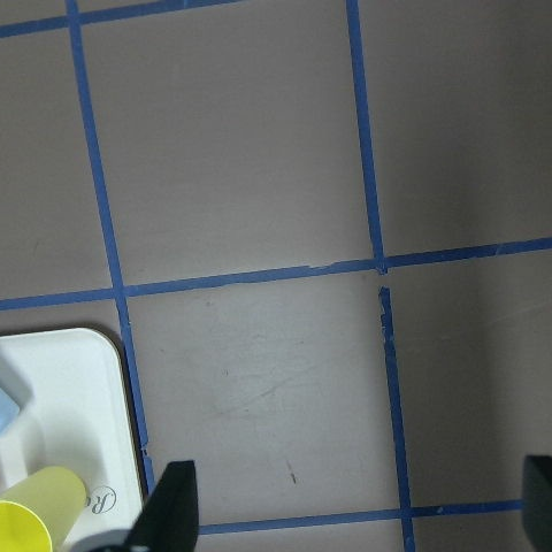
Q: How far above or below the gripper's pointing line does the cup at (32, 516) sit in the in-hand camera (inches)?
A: I'd say 7.6 inches down.
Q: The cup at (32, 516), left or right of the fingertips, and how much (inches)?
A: It's 10.6 inches left.
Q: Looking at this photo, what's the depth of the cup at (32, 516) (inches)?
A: 18.9 inches from the camera.
